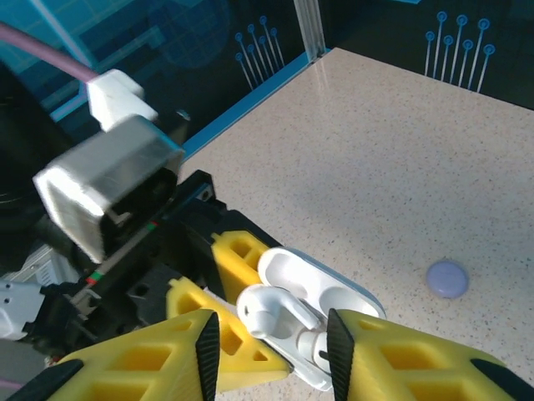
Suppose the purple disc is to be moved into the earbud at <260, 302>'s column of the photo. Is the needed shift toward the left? yes
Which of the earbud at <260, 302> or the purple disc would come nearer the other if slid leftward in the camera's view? the purple disc
